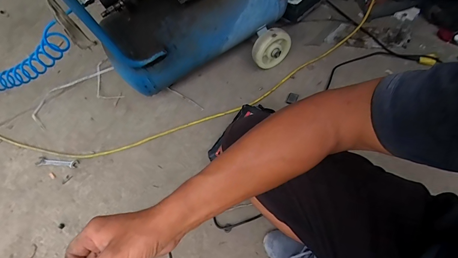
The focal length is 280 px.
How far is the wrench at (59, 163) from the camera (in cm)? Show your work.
Opposite edges: (35, 163), (77, 166)
Physical span across the view ~ 13.4 cm
Apparent span = sqrt((77 - 35)**2 + (166 - 163)**2) = 42 px
Distance = focal length * physical span / apparent span = 280 * 13.4 / 42 = 89.3 cm
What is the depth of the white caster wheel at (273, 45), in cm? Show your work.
Opposite edges: (265, 27), (265, 69)
Physical span across the view ~ 13.1 cm
Apparent span = 69 - 27 = 42 px
Distance = focal length * physical span / apparent span = 280 * 13.1 / 42 = 87.3 cm
